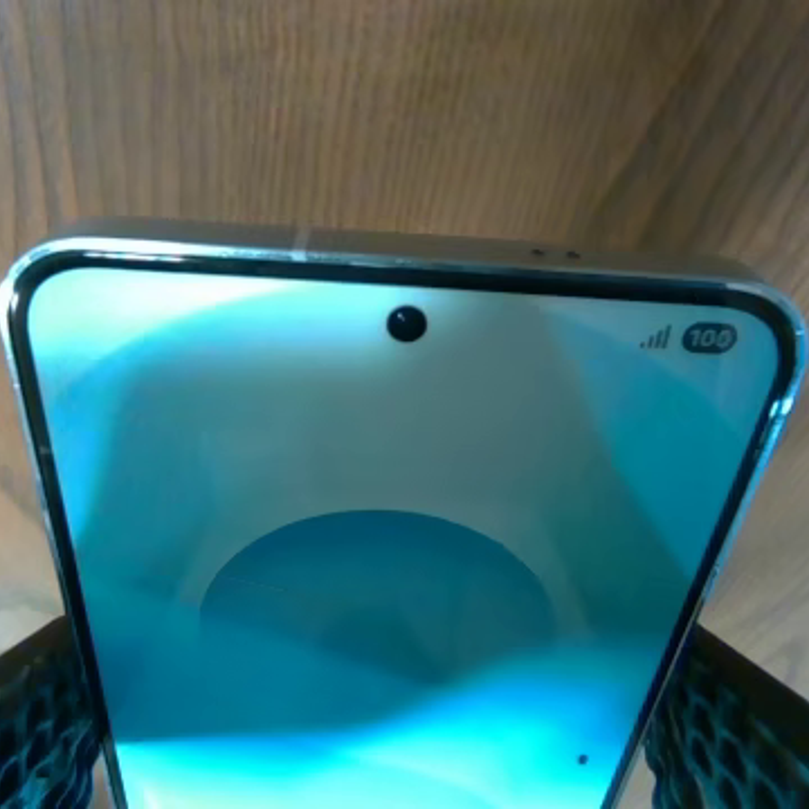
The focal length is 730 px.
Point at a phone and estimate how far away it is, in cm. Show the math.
Pixel: (401, 446)
Edges: (46, 514), (740, 514)
Span in pixels = 740 − 46 = 694 px
Physical span ≈ 7.3 cm
Distance = focal length × physical span / span in pixels = 730 × 7.3 / 694 = 7.7 cm
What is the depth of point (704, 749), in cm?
7.8
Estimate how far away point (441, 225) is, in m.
0.229
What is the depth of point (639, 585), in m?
0.080
